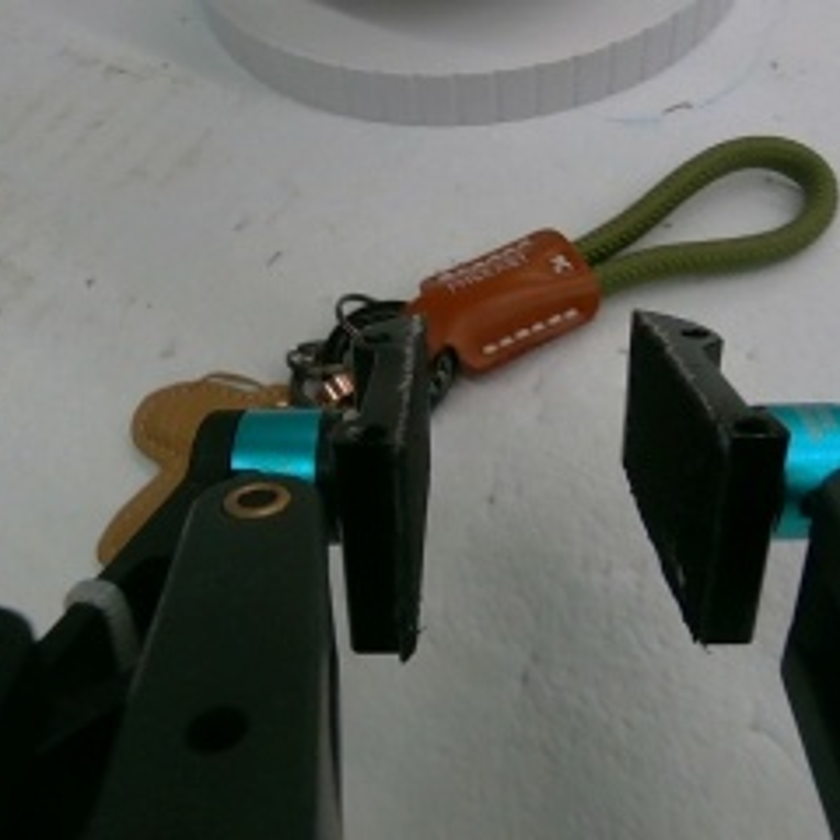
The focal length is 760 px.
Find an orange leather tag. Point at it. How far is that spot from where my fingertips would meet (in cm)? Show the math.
Where the fingertips would meet: at (528, 463), depth ≈ 11.2 cm
Orange leather tag: at (512, 299), depth ≈ 15.3 cm
Forward = object depth - fingertip depth = 15.3 - 11.2 = 4.1 cm
Right of the fingertips ≈ 0.0 cm
Down from the fingertips ≈ -3.1 cm
Straight-line distance = √(forward² + right² + down²) = √(4.1² + 0.0² + (-3.1)²) = 5.1 cm
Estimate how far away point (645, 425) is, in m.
0.104
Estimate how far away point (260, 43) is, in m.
0.204
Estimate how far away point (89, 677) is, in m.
0.065
